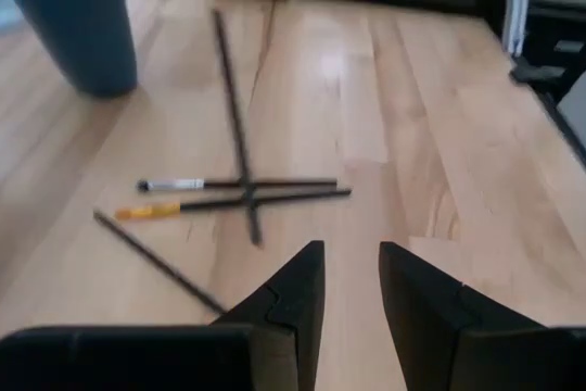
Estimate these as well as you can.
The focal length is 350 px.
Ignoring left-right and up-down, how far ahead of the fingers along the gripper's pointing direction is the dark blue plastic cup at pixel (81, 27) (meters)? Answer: 0.204 meters
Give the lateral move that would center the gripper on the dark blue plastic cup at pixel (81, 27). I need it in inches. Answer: left 7.8 inches
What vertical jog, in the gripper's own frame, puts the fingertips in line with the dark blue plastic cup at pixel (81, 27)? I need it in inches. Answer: up 3.5 inches
